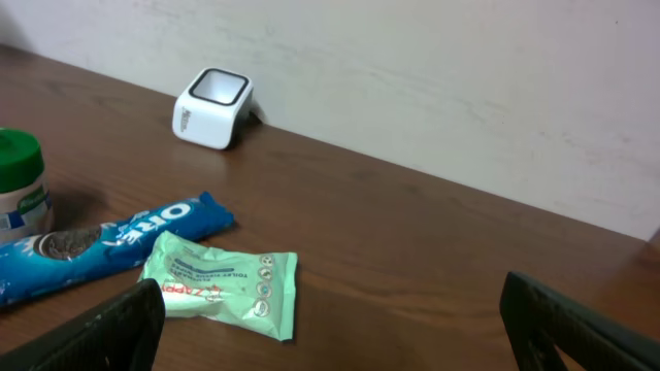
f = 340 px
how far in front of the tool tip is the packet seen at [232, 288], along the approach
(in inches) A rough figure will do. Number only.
5
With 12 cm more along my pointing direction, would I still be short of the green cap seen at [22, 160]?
yes
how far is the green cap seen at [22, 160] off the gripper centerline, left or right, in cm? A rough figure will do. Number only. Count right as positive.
-23
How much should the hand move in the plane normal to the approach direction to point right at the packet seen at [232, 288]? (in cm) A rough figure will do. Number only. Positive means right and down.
(-7, 11)
